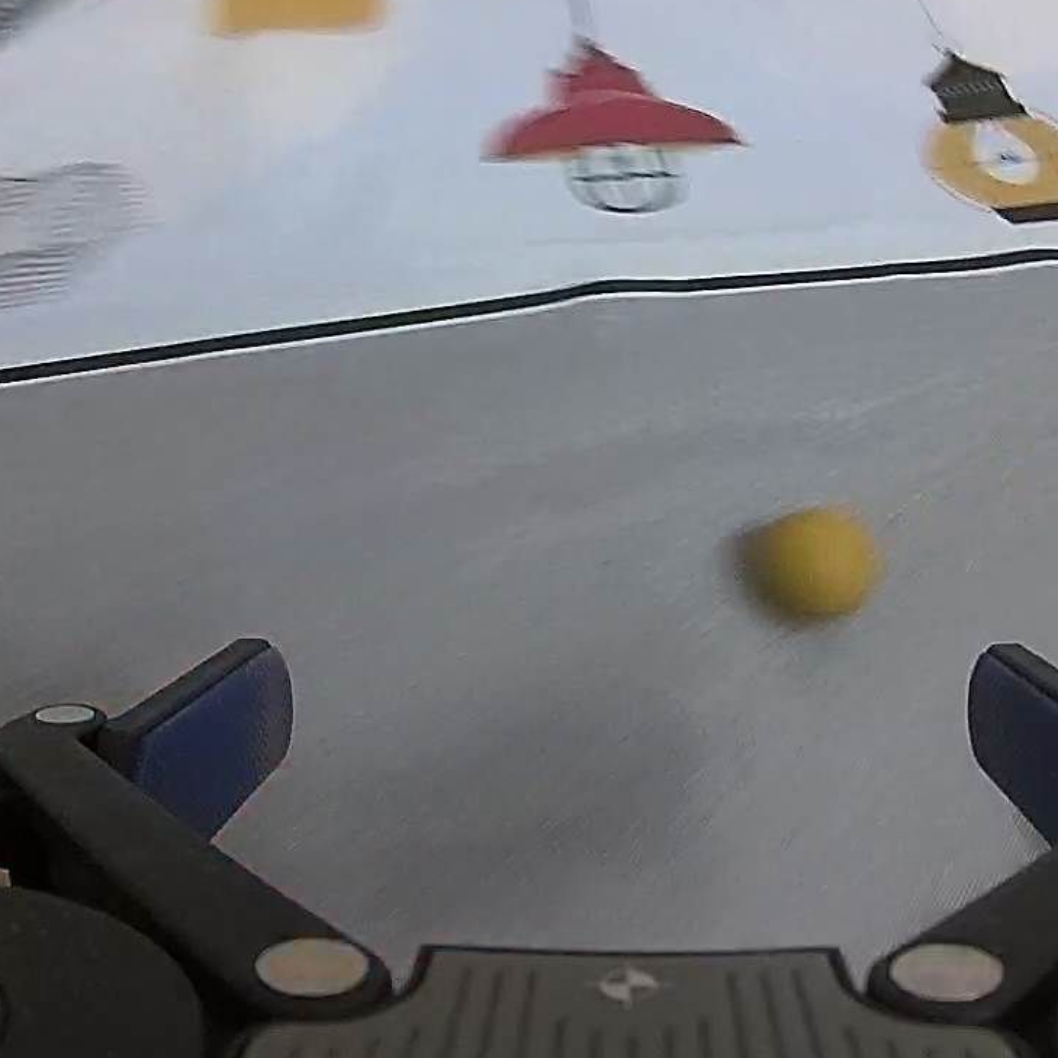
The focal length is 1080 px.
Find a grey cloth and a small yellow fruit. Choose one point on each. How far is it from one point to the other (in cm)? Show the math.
Grey cloth: at (231, 585), depth: about 24.1 cm
Small yellow fruit: at (807, 566), depth: about 24.5 cm
Offset in the image plane: about 13.6 cm
Depth offset = 24.5 - 24.1 = 0.4 cm
Straight-line distance = sqrt(offset in the image plane^2 + depth offset^2) = sqrt(13.6^2 + 0.4^2) = 13.6 cm
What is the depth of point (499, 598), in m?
0.25
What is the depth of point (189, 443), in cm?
26.1
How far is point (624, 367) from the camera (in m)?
0.29
